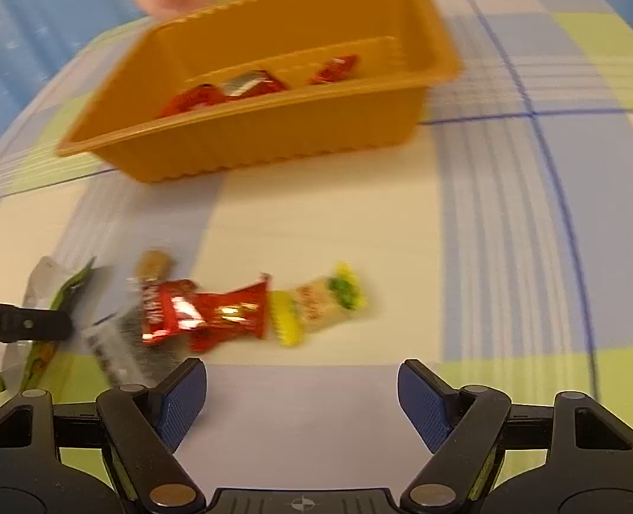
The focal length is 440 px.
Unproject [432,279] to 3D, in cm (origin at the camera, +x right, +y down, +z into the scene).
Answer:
(5.9, 1.1, 22.2)

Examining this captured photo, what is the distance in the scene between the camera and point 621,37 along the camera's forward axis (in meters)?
0.308

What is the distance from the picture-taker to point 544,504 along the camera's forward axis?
5.1 centimetres

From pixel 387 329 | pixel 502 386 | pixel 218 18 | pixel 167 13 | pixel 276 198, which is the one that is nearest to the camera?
pixel 502 386

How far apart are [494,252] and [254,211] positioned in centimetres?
15.0

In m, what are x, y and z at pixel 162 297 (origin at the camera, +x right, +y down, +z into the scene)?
(-0.083, 0.022, 0.230)

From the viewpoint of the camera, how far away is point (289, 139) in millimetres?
279

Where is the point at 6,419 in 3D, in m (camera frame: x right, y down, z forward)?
(-0.061, 0.032, 0.068)

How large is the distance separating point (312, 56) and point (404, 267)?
0.252m

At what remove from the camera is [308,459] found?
18.2cm

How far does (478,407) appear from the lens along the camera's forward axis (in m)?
0.084

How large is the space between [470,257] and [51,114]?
1.830 feet

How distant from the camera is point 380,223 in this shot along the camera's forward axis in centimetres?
25.3

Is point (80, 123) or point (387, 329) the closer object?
point (387, 329)

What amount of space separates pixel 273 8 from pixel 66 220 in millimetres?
270

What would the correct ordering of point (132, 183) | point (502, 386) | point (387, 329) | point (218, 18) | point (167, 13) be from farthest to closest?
point (167, 13), point (218, 18), point (132, 183), point (387, 329), point (502, 386)

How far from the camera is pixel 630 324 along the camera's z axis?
0.175 metres

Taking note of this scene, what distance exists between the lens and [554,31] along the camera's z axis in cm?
33.3

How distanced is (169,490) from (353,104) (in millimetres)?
228

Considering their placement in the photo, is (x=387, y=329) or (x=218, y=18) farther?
(x=218, y=18)

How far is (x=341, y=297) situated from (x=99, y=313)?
16.5 cm

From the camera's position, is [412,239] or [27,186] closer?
[412,239]

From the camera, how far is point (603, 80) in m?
0.277
